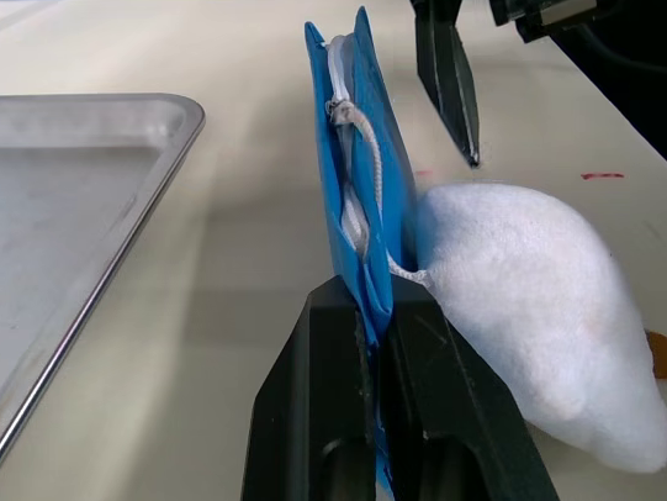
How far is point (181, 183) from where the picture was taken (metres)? 0.256 metres.
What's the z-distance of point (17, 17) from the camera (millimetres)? 621 millimetres.
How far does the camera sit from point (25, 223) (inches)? 9.3 inches.
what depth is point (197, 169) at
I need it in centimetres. 26.7 centimetres.
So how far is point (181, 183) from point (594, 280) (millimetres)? 205 millimetres.
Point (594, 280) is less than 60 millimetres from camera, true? No.
